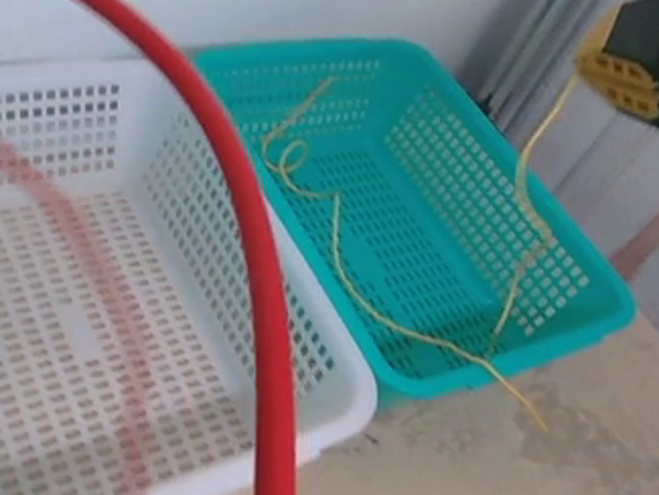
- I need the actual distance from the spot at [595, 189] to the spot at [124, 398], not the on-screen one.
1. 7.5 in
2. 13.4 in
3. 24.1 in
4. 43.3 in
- 3
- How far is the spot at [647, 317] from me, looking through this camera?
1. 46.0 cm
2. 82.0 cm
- 2
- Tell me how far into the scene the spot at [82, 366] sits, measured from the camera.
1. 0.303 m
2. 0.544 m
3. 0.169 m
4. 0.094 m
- 2
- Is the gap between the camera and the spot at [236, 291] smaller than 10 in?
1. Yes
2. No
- 2
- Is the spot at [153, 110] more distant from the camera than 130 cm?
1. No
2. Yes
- 1
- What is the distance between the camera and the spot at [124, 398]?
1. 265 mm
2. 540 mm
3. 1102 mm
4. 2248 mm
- 2
